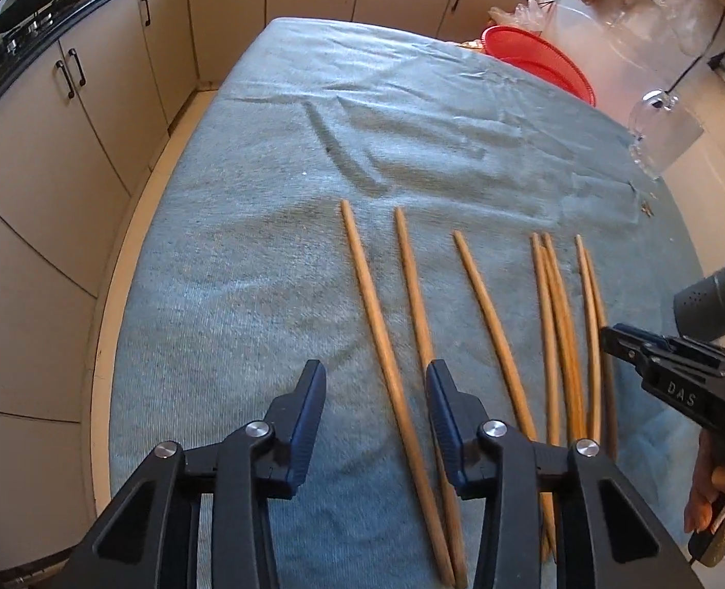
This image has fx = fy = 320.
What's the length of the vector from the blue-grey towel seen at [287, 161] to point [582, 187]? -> 0.292 meters
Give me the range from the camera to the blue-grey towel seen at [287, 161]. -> 0.200 meters
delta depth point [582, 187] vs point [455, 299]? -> 0.078 meters
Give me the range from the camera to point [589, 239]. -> 0.233 meters
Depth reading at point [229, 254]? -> 0.169 meters
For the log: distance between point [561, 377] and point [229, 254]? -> 0.225 meters
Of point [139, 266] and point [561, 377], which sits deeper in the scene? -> Point [561, 377]
